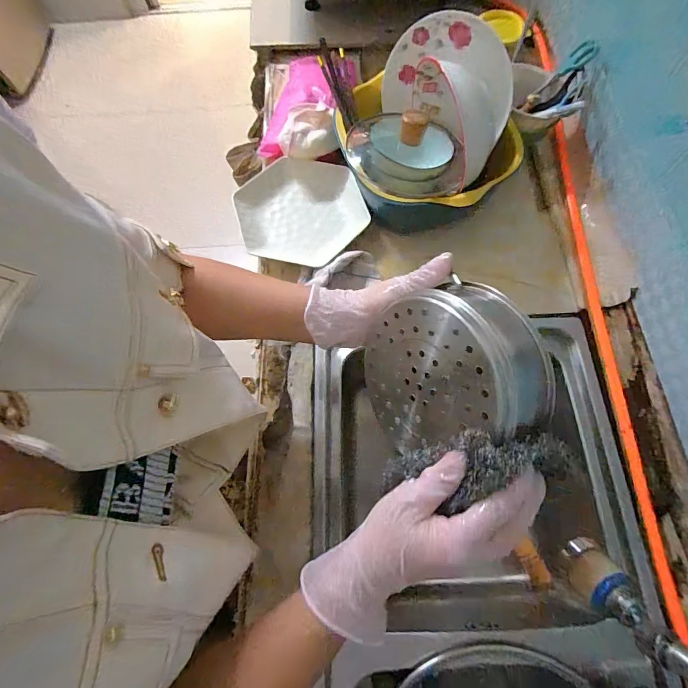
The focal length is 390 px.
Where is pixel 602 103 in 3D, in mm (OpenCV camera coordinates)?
(405, -378, 578)

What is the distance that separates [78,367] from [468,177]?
542 mm

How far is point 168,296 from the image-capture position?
291 millimetres

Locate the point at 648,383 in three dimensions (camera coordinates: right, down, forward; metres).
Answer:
(0.422, 0.055, 0.523)

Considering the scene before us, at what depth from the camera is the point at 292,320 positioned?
40.3 centimetres

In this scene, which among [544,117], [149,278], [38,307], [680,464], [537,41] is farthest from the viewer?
[537,41]

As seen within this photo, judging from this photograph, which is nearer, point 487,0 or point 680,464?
point 680,464

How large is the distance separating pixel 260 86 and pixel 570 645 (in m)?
1.085

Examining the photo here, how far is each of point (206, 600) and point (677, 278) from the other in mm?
611

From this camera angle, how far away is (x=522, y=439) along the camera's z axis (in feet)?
0.886

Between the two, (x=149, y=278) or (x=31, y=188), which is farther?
(x=149, y=278)

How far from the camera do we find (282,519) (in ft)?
1.599

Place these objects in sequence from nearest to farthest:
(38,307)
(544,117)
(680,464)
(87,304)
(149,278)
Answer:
1. (38,307)
2. (87,304)
3. (149,278)
4. (680,464)
5. (544,117)

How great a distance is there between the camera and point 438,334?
0.304 meters

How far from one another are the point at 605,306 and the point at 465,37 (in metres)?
0.439

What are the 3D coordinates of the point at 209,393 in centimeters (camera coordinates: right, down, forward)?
(-10.9, 4.0, 32.2)

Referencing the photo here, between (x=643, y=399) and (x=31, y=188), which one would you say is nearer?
(x=31, y=188)

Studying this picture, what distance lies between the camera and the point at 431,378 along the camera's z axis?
316mm

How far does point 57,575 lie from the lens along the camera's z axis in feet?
0.661

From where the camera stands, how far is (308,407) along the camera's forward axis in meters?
0.533

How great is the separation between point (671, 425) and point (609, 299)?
0.631ft

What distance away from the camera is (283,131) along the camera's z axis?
65.2cm

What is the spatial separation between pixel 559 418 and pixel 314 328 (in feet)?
1.332
